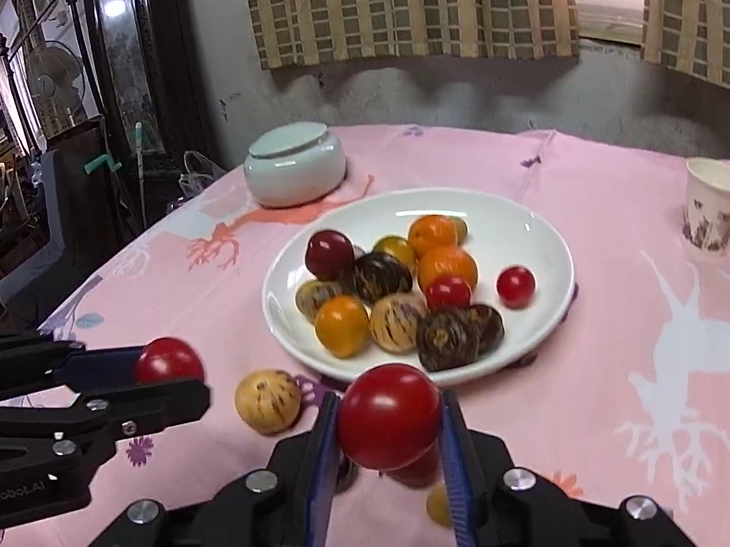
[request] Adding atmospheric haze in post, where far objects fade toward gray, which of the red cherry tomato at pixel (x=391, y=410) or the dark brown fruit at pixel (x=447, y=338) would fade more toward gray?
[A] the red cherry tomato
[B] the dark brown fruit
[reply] B
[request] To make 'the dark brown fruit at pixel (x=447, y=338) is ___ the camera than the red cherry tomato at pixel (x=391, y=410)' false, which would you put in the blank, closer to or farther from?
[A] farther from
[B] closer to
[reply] B
